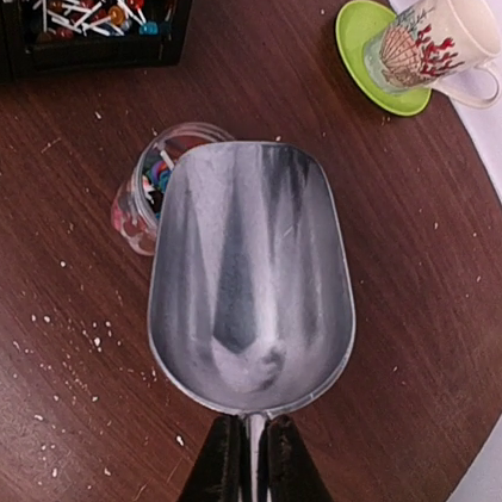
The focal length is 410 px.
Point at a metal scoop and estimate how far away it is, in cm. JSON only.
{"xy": [254, 316], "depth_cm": 12.2}
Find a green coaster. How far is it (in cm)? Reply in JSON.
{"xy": [363, 18], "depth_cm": 43.0}
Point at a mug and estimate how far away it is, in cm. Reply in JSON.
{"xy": [445, 36], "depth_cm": 31.8}
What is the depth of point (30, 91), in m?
0.274
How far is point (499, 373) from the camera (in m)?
0.476
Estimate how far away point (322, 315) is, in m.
0.119
